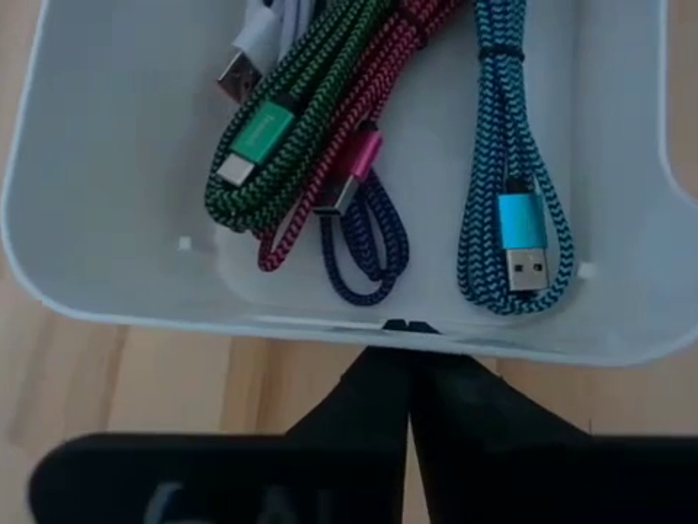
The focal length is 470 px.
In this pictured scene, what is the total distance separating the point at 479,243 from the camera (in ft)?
0.459

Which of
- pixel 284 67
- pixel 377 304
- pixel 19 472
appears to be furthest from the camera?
pixel 19 472

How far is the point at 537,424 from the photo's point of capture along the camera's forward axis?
0.061 m

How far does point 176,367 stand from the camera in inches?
6.77

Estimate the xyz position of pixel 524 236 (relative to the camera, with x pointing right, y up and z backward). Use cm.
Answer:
(5.1, 0.7, -13.5)

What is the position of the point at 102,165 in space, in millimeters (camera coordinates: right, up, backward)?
(-62, 24, -121)

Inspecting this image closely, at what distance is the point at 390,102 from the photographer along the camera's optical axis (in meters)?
0.165

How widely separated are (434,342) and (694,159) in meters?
0.134

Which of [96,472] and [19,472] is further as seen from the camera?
[19,472]

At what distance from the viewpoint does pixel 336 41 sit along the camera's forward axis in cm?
13.8

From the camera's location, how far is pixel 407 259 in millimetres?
153

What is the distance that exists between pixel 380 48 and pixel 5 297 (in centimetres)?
16.8

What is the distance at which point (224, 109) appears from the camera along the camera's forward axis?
0.549ft

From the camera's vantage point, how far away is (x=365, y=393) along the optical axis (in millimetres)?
70

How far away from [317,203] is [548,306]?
0.073 m

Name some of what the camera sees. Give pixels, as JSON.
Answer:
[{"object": "green cable", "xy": [297, 108]}, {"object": "teal cable", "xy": [514, 191]}, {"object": "dark red cable", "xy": [346, 152]}]

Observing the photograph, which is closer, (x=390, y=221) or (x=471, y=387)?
(x=471, y=387)

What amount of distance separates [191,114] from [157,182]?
0.027 meters
